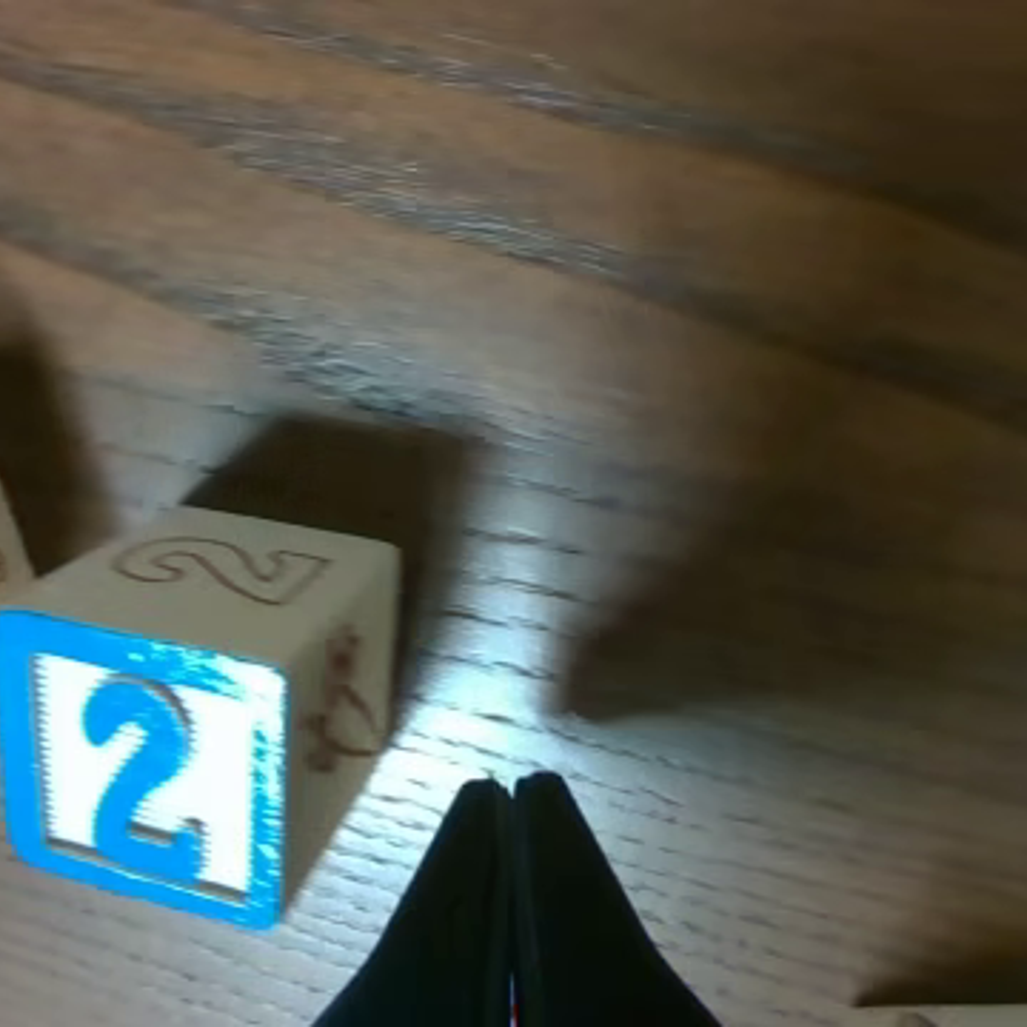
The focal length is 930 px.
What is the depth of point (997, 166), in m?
0.08
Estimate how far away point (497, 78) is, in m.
0.09
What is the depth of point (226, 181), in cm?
9.8
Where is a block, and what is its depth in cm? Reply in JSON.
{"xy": [195, 654], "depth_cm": 8.0}
